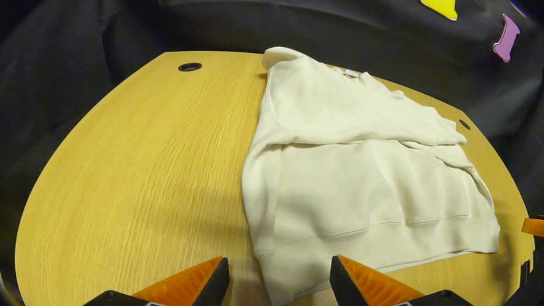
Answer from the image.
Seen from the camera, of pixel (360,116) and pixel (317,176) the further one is pixel (360,116).
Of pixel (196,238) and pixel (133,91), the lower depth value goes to pixel (196,238).
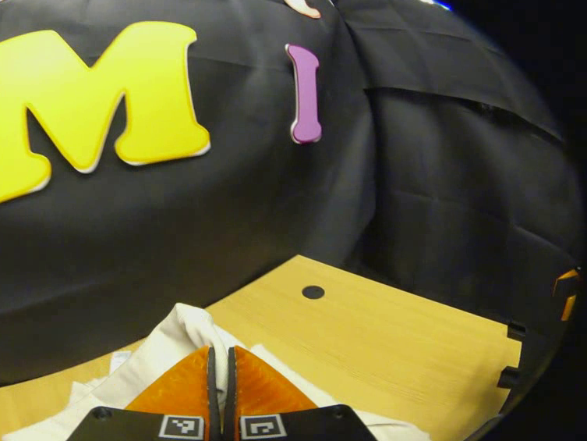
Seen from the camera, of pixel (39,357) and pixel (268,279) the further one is pixel (268,279).
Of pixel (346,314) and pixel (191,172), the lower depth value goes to pixel (191,172).
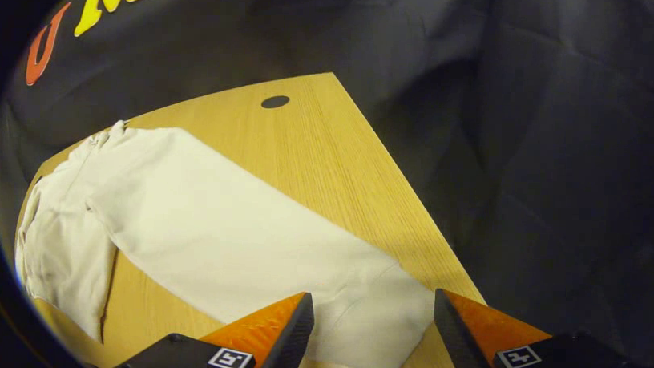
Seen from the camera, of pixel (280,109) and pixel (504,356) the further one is pixel (280,109).
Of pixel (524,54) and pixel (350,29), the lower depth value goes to pixel (524,54).
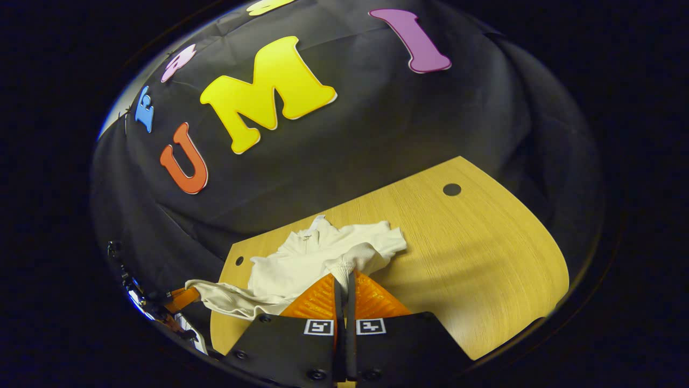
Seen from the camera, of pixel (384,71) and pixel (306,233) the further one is pixel (306,233).
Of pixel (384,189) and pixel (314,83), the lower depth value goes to pixel (314,83).
